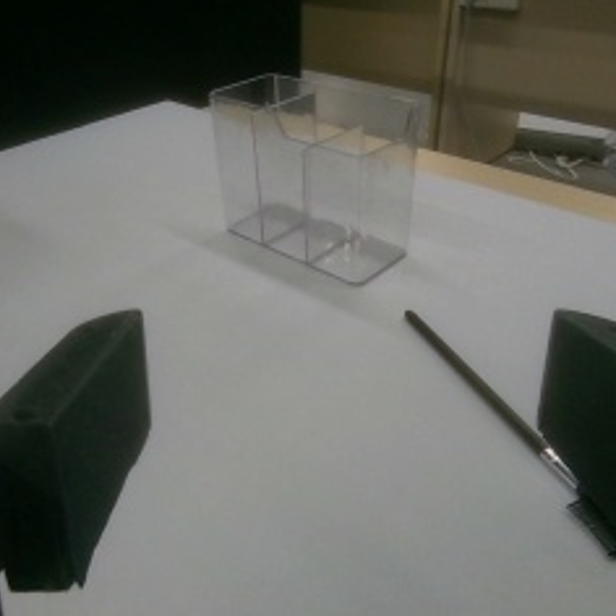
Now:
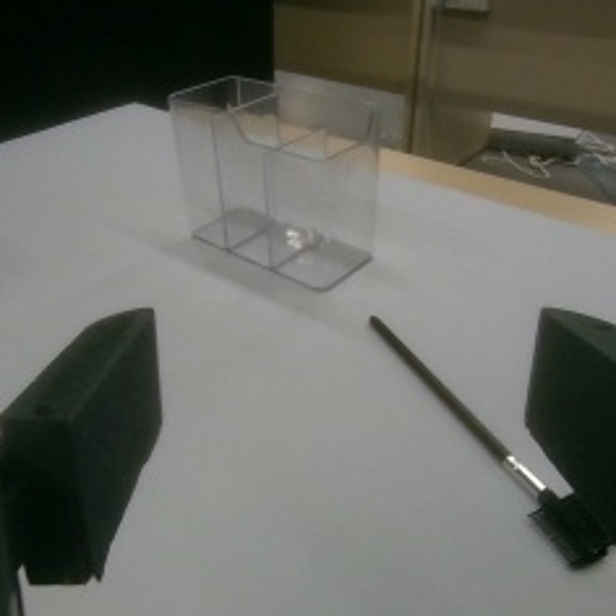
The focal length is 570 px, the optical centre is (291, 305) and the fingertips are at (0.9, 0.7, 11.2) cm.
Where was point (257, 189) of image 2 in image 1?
[295, 185]
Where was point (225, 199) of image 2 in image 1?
[262, 195]
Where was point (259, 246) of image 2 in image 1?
[295, 241]
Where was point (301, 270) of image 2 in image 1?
[337, 265]
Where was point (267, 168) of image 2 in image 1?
[306, 164]
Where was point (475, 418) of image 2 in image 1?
[514, 413]
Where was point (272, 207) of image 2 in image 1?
[310, 203]
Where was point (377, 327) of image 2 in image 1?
[413, 322]
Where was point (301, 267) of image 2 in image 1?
[337, 262]
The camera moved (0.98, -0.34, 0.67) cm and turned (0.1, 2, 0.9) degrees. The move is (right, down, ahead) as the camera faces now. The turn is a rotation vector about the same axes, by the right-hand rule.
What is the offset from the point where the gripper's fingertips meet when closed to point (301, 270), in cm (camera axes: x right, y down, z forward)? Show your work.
Match in image 1: (337, 265)
Lens distortion: small
Without the rotation = (337, 265) rotated by (-0.1, -2, -0.9) degrees = (316, 266)
Shift in x = 316 − 301 = 15 px
Pixels from centre = 316 − 291 = 25 px
Depth = (focal length × move right − pixels from centre × move ahead) ÷ shift = (570 × 0.98 − 25 × 0.67) ÷ 15 = (558.6 − 16.75) ÷ 15 = 541.85 ÷ 15 = 36.1 cm
Right of the camera = (x − centre x) × depth ÷ focal length = (301 − 291) × 36.1 ÷ 570 = 0.6 cm
Down from the camera = (y − centre y) × depth ÷ focal length = (270 − 305) × 36.1 ÷ 570 = -2.2 cm
Offset = (right, down, depth) − fingertips = (0.6, -2.2, 36.1) − (0.9, 0.7, 11.2) = (-0.3, -2.9, 24.9) cm
Between the fingers? no
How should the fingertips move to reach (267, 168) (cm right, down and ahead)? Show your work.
Match in image 1: (306, 164)
Lens distortion: small
Without the rotation = (306, 164) rotated by (-0.1, -2, -0.9) degrees = (284, 165)
Shift in x = 284 − 267 = 17 px
Pixels from centre = 284 − 291 = -7 px
Depth = (focal length × move right − pixels from centre × move ahead) ÷ shift = (570 × 0.98 − (-7) × 0.67) ÷ 17 = (558.6 − (-4.69)) ÷ 17 = 563.29 ÷ 17 = 33.1 cm
Right of the camera = (x − centre x) × depth ÷ focal length = (267 − 291) × 33.1 ÷ 570 = -1.4 cm
Down from the camera = (y − centre y) × depth ÷ focal length = (168 − 305) × 33.1 ÷ 570 = -8.0 cm
Offset = (right, down, depth) − fingertips = (-1.4, -8.0, 33.1) − (0.9, 0.7, 11.2) = (-2.3, -8.7, 21.9) cm
Between the fingers? no
